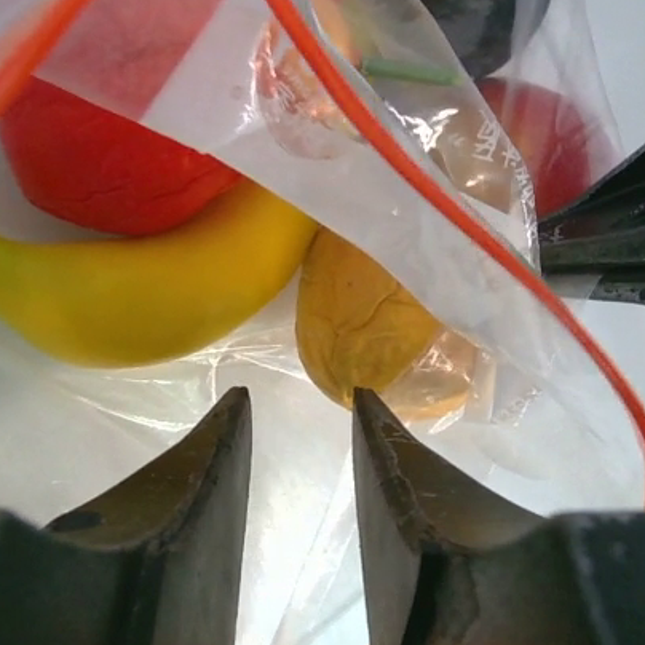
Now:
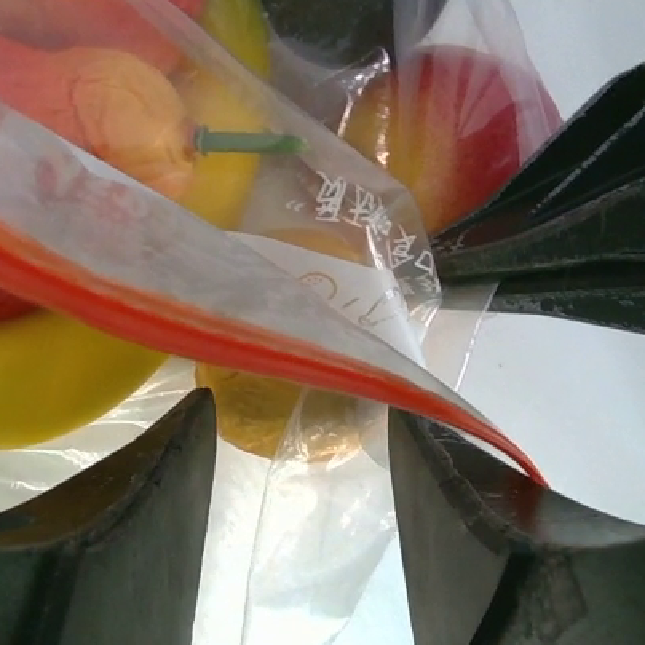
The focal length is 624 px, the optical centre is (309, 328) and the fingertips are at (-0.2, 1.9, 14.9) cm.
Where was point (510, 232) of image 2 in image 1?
[614, 228]
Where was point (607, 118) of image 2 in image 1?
out of view
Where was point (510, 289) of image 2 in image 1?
[611, 279]
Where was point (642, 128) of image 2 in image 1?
out of view
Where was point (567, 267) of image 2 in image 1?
out of view
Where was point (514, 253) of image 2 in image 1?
[626, 246]
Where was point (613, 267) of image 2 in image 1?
out of view
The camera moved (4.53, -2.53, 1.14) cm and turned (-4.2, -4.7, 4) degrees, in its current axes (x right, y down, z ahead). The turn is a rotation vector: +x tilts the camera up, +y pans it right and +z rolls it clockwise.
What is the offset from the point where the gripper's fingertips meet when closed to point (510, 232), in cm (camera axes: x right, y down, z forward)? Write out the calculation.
Match in image 1: (614, 228)
Lens distortion: small
Without the rotation = (614, 228) rotated by (4.2, 4.7, -4) degrees = (676, 150)
Disparity in x = 676 − 510 = 166 px
Pixels from centre = 676 − 309 = 367 px
Depth = (focal length × move right − pixels from centre × move ahead) ÷ disparity = (624 × 4.53 − 367 × 1.14) ÷ 166 = (2826.72 − 418.38) ÷ 166 = 2408.34 ÷ 166 = 14.5 cm
Right of the camera = (x − centre x) × depth ÷ focal length = (510 − 309) × 14.5 ÷ 624 = 4.7 cm
Down from the camera = (y − centre y) × depth ÷ focal length = (232 − 328) × 14.5 ÷ 624 = -2.2 cm
Offset = (right, down, depth) − fingertips = (4.7, -2.2, 14.5) − (-0.2, 1.9, 14.9) = (4.9, -4.1, -0.4) cm
Between the fingers? no
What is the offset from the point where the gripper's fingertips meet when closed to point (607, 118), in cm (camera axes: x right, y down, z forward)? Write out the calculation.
Match in image 1: out of view, so can't triangulate
Depth by eye ≈ 15.1 cm
Right of the camera = (x − centre x) × depth ÷ focal length = (607 − 309) × 15.1 ÷ 624 = 7.2 cm
Down from the camera = (y − centre y) × depth ÷ focal length = (118 − 328) × 15.1 ÷ 624 = -5.1 cm
Offset = (right, down, depth) − fingertips = (7.2, -5.1, 15.1) − (-0.2, 1.9, 14.9) = (7.4, -7.0, 0.2) cm
Between the fingers? no
